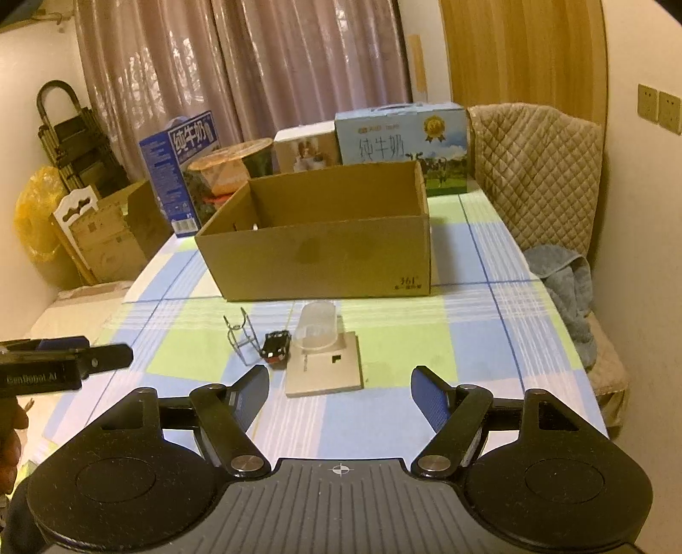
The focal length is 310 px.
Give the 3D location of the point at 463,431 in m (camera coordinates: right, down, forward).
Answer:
(0.030, 0.033, 0.068)

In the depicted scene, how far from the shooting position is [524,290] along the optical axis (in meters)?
0.414

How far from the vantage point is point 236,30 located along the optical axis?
1.082m

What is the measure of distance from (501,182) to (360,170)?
40.3 centimetres

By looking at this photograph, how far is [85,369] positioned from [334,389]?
0.256 metres

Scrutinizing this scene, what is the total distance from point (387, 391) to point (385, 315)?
12.0cm

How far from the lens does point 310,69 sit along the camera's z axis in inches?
49.27

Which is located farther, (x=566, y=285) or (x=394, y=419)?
(x=566, y=285)

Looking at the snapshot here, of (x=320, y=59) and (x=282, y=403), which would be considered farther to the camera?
(x=320, y=59)

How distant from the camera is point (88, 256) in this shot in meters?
1.166

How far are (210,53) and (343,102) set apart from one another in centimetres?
76.5

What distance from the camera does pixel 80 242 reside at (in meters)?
1.120

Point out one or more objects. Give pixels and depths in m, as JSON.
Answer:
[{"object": "flat square plate", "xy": [324, 370], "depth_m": 0.364}]

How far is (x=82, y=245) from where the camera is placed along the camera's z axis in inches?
44.55

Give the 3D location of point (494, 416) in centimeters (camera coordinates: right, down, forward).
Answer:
(4.4, 3.4, 7.9)

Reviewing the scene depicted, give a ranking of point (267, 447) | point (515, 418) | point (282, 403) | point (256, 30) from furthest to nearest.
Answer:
1. point (256, 30)
2. point (282, 403)
3. point (267, 447)
4. point (515, 418)

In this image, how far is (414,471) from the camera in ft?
0.183

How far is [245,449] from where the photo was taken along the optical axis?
62 mm
